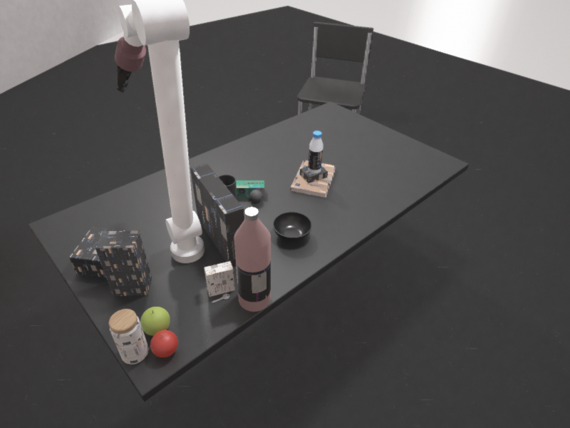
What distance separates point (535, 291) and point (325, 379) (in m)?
1.248

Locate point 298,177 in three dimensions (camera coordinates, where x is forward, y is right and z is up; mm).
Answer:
(1566, 53, 139)

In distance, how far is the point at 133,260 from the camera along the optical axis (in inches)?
41.45

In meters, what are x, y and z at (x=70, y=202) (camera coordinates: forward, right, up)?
(2.645, -1.375, 0.071)

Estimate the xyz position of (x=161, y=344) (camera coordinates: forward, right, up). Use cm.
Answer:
(96.4, -28.9, -30.4)

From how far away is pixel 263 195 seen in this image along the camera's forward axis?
1.494 m

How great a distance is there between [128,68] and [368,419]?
5.048 ft

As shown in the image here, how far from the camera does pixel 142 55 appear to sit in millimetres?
1207

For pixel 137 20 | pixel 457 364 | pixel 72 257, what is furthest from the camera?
pixel 457 364

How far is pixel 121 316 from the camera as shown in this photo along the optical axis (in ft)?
3.024

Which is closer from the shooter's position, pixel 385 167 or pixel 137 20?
pixel 137 20

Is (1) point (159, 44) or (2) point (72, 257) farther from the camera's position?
(2) point (72, 257)

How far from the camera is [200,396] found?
66.79 inches

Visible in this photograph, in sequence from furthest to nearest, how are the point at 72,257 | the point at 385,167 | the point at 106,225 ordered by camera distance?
the point at 385,167
the point at 106,225
the point at 72,257

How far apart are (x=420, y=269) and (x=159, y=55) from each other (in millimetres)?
1882

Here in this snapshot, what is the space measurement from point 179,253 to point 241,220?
22.8 centimetres

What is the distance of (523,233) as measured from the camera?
8.269ft

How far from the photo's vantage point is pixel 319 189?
150.9 centimetres

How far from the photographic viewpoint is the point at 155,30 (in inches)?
28.82

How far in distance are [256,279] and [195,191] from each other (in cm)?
41.6

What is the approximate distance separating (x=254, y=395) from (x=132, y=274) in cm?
90.1

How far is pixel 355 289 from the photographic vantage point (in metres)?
2.150

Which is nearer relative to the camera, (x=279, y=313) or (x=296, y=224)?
(x=296, y=224)
